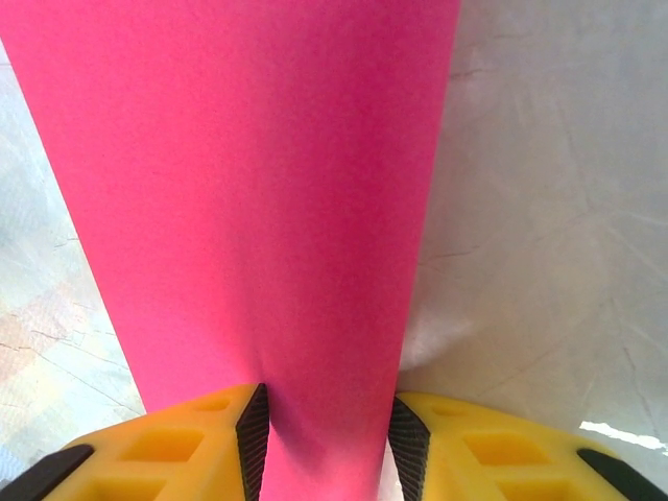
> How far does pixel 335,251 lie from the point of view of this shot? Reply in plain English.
67 millimetres from the camera.
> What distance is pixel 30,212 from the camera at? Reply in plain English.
Depth: 105 millimetres.
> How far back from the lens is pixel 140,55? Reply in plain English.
I'd say 66 millimetres.
